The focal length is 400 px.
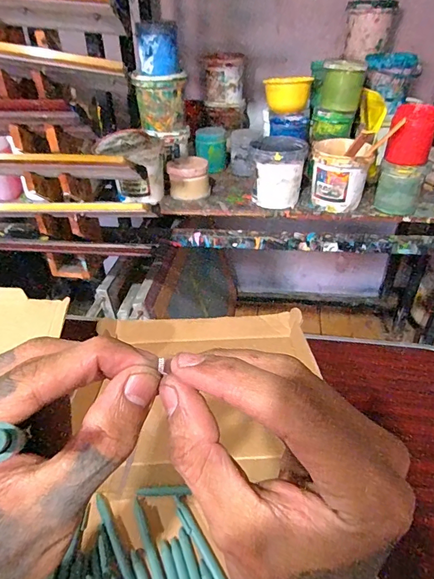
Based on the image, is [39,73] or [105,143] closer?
[39,73]

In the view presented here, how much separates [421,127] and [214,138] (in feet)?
1.575

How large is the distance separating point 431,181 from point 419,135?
0.670ft

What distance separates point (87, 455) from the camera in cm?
14.4

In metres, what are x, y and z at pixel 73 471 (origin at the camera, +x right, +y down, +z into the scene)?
(-0.052, 0.066, 0.145)

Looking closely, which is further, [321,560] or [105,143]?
[105,143]

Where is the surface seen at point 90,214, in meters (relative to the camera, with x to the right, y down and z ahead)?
(-0.227, -0.135, 0.710)

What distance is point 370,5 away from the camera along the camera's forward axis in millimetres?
941

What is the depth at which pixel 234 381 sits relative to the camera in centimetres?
14.2

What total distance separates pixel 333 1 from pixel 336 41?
0.098 meters

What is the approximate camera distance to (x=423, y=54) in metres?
1.101

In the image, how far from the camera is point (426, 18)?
1058mm

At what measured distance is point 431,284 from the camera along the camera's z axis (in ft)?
3.940

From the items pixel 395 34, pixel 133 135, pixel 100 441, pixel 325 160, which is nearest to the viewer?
pixel 100 441

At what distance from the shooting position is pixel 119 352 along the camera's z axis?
156mm

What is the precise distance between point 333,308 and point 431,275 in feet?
1.317

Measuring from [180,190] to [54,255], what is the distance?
0.310 metres

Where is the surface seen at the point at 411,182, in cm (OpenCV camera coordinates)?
(38.3, -21.1, 78.1)

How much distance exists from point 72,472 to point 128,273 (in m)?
0.773

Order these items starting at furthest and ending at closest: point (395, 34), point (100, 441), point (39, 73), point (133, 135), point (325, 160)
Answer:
point (395, 34), point (133, 135), point (325, 160), point (39, 73), point (100, 441)

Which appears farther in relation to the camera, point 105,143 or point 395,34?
point 395,34

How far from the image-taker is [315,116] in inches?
36.42

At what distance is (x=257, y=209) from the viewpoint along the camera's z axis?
879 millimetres
